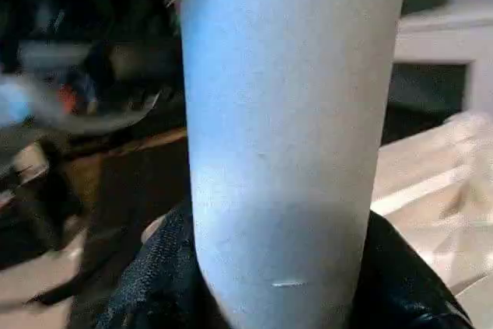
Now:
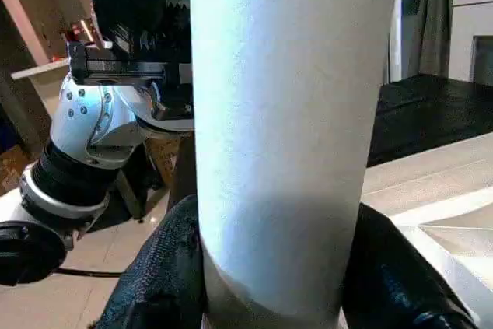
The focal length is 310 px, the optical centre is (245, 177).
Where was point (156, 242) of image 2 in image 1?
on the gripper
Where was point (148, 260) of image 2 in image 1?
on the gripper
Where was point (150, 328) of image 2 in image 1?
on the gripper
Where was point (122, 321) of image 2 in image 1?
on the gripper
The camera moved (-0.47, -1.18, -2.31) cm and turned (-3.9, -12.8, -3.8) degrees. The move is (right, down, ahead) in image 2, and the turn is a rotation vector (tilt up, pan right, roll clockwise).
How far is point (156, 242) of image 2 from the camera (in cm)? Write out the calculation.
Same point in image 1: it moves with the camera, so can't triangulate
Depth: about 7.8 cm
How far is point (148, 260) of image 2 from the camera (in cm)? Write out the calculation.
Same point in image 1: it moves with the camera, so can't triangulate
Depth: about 7.2 cm
